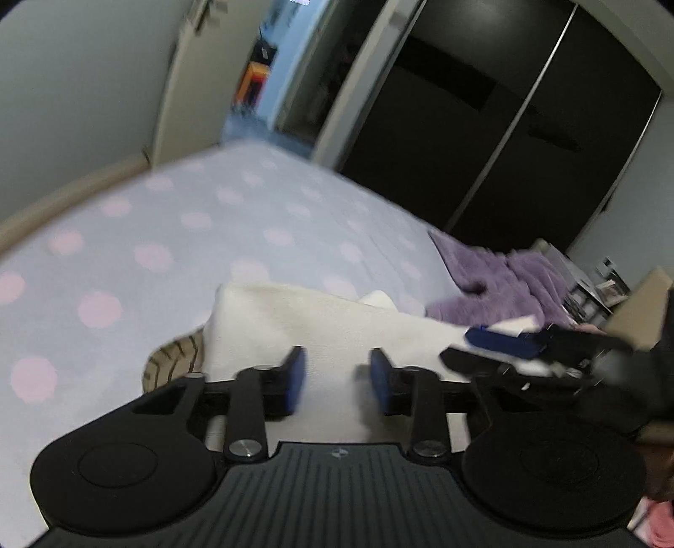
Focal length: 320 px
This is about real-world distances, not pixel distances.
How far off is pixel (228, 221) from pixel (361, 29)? 2.78 m
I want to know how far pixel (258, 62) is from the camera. 2.43 m
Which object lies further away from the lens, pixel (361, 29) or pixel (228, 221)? pixel (361, 29)
